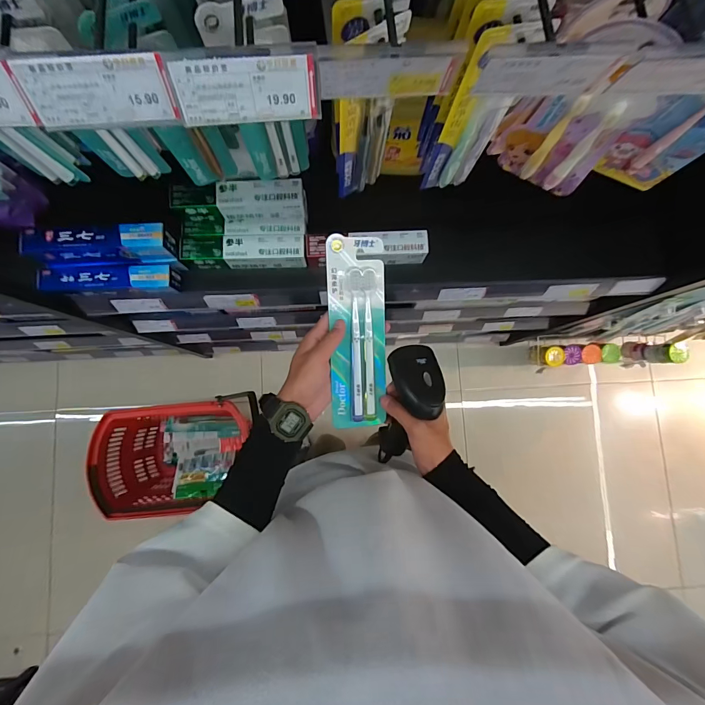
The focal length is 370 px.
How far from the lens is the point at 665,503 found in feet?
4.719

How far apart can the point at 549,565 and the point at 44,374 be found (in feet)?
5.500

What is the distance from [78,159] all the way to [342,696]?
636 mm

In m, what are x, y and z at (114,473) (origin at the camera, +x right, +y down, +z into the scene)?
(-0.728, 0.370, 1.135)

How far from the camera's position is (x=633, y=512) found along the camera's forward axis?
61.47 inches

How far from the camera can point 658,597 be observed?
33.3 cm

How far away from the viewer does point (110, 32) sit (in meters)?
0.288

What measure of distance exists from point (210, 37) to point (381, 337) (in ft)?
1.061

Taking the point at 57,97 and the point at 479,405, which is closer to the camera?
the point at 57,97

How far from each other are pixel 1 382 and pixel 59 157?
132.8 centimetres

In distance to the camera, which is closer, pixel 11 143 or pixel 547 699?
pixel 547 699

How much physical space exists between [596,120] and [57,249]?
2.588ft

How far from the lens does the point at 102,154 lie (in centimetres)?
45.5

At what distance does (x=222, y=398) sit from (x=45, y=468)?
2.793 ft

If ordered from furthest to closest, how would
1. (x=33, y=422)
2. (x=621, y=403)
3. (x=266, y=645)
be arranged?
1. (x=621, y=403)
2. (x=33, y=422)
3. (x=266, y=645)

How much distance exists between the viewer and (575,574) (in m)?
0.382

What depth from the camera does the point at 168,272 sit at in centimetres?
67.0

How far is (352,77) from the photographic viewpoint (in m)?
0.268

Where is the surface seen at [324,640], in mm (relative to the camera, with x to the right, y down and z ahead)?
(-16, 163, 209)

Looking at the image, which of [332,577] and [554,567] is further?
[554,567]

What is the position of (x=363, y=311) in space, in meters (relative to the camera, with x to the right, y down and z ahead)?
(0.013, -0.050, 0.453)

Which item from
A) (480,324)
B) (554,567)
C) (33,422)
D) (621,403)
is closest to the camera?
(554,567)

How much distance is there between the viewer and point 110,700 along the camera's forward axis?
0.200 metres
